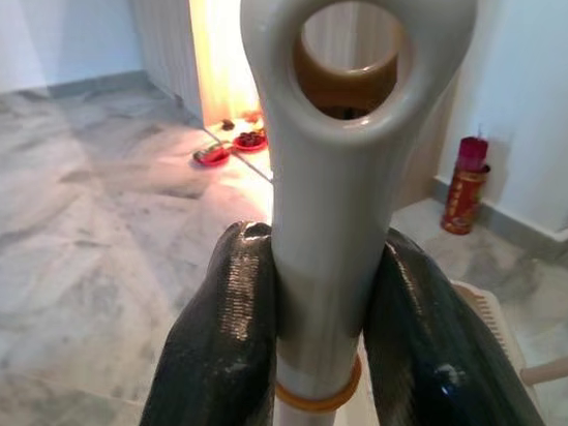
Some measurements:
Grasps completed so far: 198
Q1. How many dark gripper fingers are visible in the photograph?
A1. Two dark gripper fingers are visible.

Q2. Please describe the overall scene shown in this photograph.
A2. Two dark gripper fingers hold a pale, upright handle with a round hole at its top, inside a room with a grey and white marbled floor. Small red dishes sit near a warm, bright glow in the background, and a red cylindrical container stands by the wall on the right.

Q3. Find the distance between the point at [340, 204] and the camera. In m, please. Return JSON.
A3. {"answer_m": 0.064}

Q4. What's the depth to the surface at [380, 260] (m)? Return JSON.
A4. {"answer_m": 0.079}

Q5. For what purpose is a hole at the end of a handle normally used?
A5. It is normally used for hanging the item on a hook or nail.

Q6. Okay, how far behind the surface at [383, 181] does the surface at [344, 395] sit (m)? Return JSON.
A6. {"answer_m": 0.041}

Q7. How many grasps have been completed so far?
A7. 198 grasps

